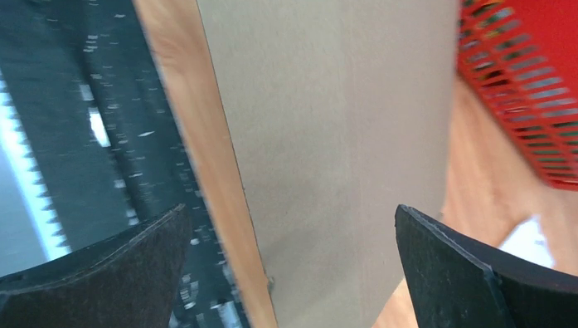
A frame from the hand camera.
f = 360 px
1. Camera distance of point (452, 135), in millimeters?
455mm
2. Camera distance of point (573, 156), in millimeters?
425mm
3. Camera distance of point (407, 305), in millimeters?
406mm
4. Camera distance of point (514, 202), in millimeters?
486mm
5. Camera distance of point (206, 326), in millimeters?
321mm
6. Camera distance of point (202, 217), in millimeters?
331mm
